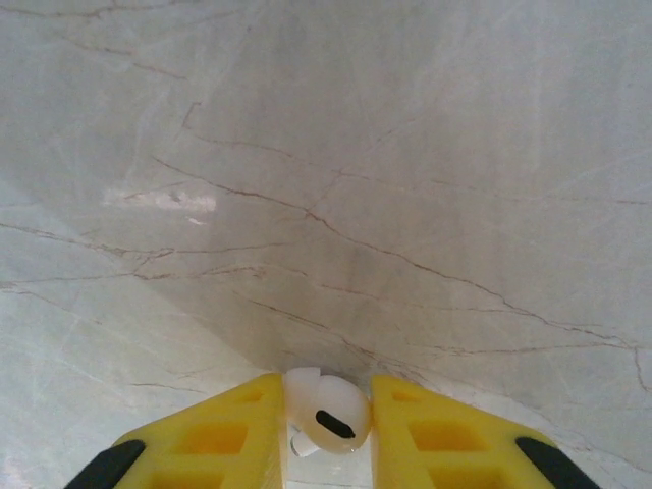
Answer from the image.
Q1. What's the camera depth reading for the earbud @ x=326, y=413 in cm?
A1. 8.6 centimetres

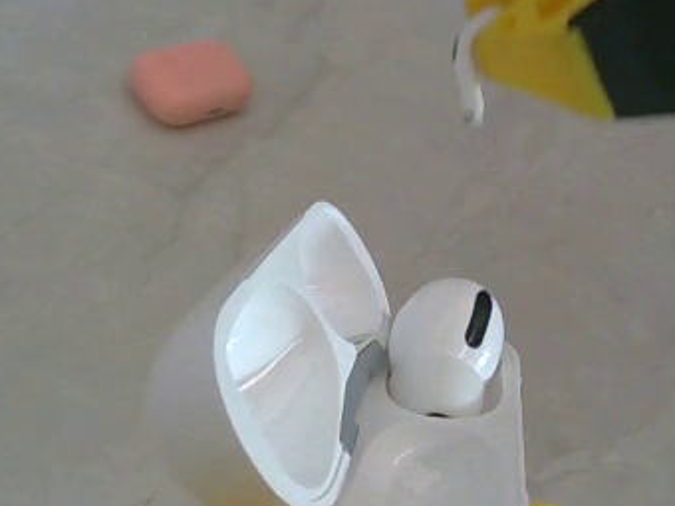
Q2. What's the camera depth reading for the pink case @ x=189, y=82 in cm?
A2. 40.7 centimetres

